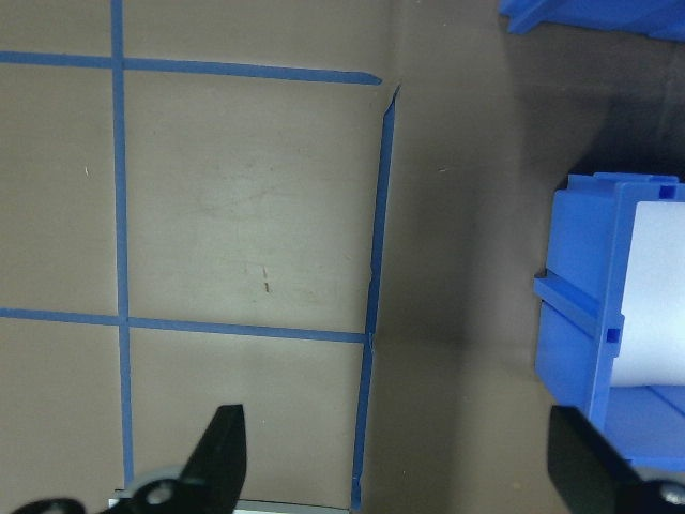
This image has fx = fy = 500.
Roughly how far is the spot at pixel (43, 371) from the spot at pixel (404, 207) in the actual scene?
15.6 inches
Guess how far the spot at pixel (199, 147) is from the lens.
17.5 inches
What depth would a depth sensor at the camera report for the spot at pixel (508, 437)?
19.5 inches
Going by depth from the camera, is the spot at pixel (237, 424) the nearer one relative to the spot at pixel (404, 207)? True or false?
True
What distance is the spot at pixel (185, 191) from the camera at?
17.9 inches
How far does the camera sit from the spot at pixel (169, 156)?
17.6 inches
How far away from the viewer does the spot at pixel (43, 371) sit?
19.6 inches
how far is it the spot at pixel (237, 424) to the spot at pixel (508, 437)
17.0 inches
